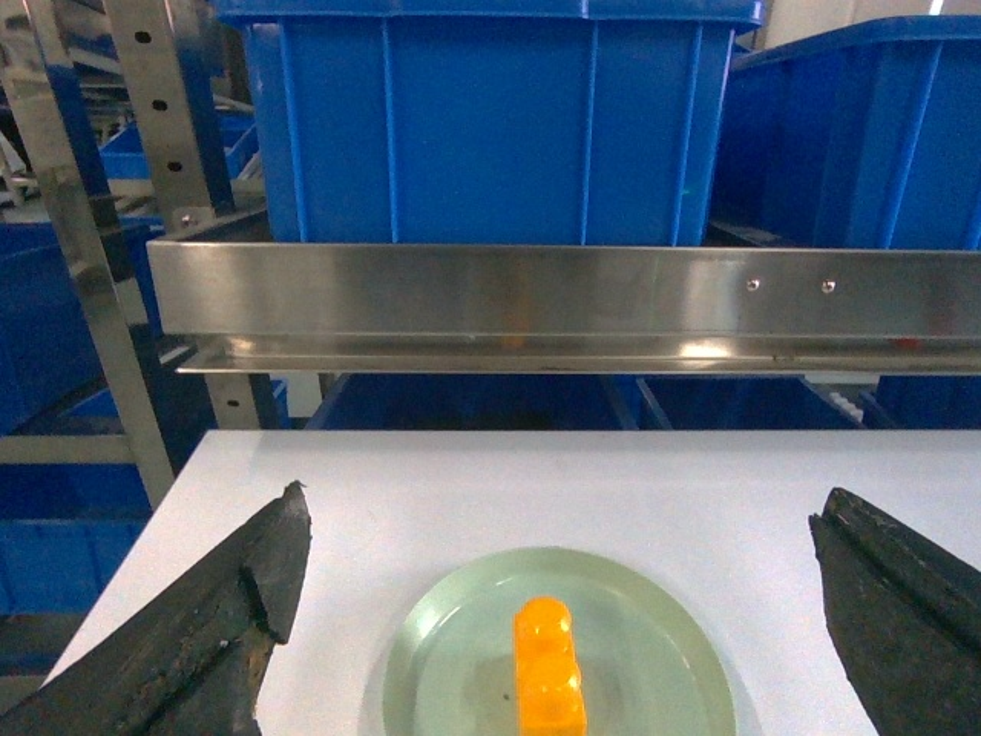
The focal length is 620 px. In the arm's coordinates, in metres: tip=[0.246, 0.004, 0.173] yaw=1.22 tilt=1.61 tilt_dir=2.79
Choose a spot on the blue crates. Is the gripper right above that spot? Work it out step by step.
Blue crates: pixel (483, 129)
Spot straight below the gripper: below the picture
Error right in the picture ~ -0.020 m
Error up in the picture ~ 0.361 m
Picture right, in the arm's axes = (cos(yaw), sin(yaw)) = (cos(1.22), sin(1.22)) = (0.344, 0.939)
Picture up, in the arm's axes = (-sin(yaw), cos(yaw)) = (-0.939, 0.344)
Move = error right * picture right + error up * picture up = -0.020 * (0.344, 0.939) + 0.361 * (-0.939, 0.344) = (-0.346, 0.105) m
Goal = tip + move = (0.246, 0.004) + (-0.346, 0.105) = (-0.100, 0.109) m
Distance to move = sqrt((-0.346)**2 + 0.105**2) = 0.362 m
Lined up (within 0.02 m)? 0.362 >= 0.02, so no
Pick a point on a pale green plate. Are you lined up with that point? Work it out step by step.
Pale green plate: pixel (446, 646)
Spot straight below the gripper: below the picture
Error right in the picture ~ -0.040 m
Error up in the picture ~ 0.164 m
Picture right, in the arm's axes = (cos(yaw), sin(yaw)) = (cos(1.22), sin(1.22)) = (0.344, 0.939)
Picture up, in the arm's axes = (-sin(yaw), cos(yaw)) = (-0.939, 0.344)
Move = error right * picture right + error up * picture up = -0.040 * (0.344, 0.939) + 0.164 * (-0.939, 0.344) = (-0.168, 0.019) m
Goal = tip + move = (0.246, 0.004) + (-0.168, 0.019) = (0.078, 0.023) m
Distance to move = sqrt((-0.168)**2 + 0.019**2) = 0.169 m
Lined up (within 0.02 m)? 0.169 >= 0.02, so no
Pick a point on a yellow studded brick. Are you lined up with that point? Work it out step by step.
Yellow studded brick: pixel (551, 667)
Spot straight below the gripper: below the picture
Error right in the picture ~ 0.014 m
Error up in the picture ~ 0.118 m
Picture right, in the arm's axes = (cos(yaw), sin(yaw)) = (cos(1.22), sin(1.22)) = (0.344, 0.939)
Picture up, in the arm's axes = (-sin(yaw), cos(yaw)) = (-0.939, 0.344)
Move = error right * picture right + error up * picture up = 0.014 * (0.344, 0.939) + 0.118 * (-0.939, 0.344) = (-0.106, 0.054) m
Goal = tip + move = (0.246, 0.004) + (-0.106, 0.054) = (0.140, 0.058) m
Distance to move = sqrt((-0.106)**2 + 0.054**2) = 0.119 m
Lined up (within 0.02 m)? 0.119 >= 0.02, so no
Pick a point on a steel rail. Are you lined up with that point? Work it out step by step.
Steel rail: pixel (567, 307)
Spot straight below the gripper: below the picture
Error right in the picture ~ 0.039 m
Error up in the picture ~ 0.342 m
Picture right, in the arm's axes = (cos(yaw), sin(yaw)) = (cos(1.22), sin(1.22)) = (0.344, 0.939)
Picture up, in the arm's axes = (-sin(yaw), cos(yaw)) = (-0.939, 0.344)
Move = error right * picture right + error up * picture up = 0.039 * (0.344, 0.939) + 0.342 * (-0.939, 0.344) = (-0.308, 0.154) m
Goal = tip + move = (0.246, 0.004) + (-0.308, 0.154) = (-0.062, 0.158) m
Distance to move = sqrt((-0.308)**2 + 0.154**2) = 0.344 m
Lined up (within 0.02 m)? 0.344 >= 0.02, so no
